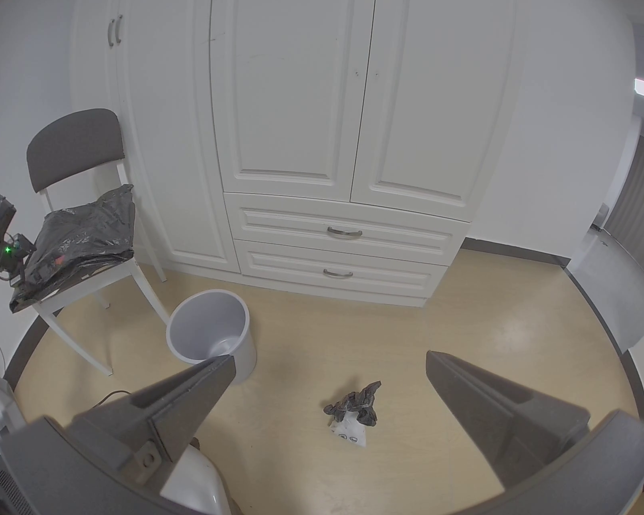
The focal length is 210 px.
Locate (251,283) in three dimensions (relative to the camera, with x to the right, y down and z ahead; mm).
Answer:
(-310, 116, 880)

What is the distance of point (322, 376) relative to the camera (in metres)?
0.620

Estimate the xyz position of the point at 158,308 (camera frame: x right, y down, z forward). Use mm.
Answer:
(-515, 162, 541)

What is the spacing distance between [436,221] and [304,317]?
0.582 metres

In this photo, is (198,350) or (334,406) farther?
(198,350)

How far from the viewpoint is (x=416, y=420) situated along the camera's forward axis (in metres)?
0.504

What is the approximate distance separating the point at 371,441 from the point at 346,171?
0.760 m

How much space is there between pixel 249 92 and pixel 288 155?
19.4cm

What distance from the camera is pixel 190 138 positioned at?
1.639 feet

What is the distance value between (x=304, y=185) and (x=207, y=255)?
525 mm

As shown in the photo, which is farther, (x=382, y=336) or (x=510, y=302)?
(x=510, y=302)

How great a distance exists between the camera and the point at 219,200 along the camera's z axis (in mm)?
628

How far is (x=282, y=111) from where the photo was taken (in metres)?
0.445

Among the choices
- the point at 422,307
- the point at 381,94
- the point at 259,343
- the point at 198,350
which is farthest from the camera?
the point at 422,307

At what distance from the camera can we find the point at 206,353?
24.18 inches

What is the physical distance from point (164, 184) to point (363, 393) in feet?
2.944

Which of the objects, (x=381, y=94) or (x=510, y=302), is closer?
(x=381, y=94)

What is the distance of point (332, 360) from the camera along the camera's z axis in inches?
26.23

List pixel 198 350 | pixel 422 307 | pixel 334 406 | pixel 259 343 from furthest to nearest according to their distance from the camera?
pixel 422 307 > pixel 259 343 > pixel 198 350 > pixel 334 406

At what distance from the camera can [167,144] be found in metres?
0.512

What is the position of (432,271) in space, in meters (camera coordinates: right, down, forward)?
(0.404, 0.054, 0.705)

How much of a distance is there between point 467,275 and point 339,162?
3.324 feet

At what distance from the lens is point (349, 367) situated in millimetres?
647
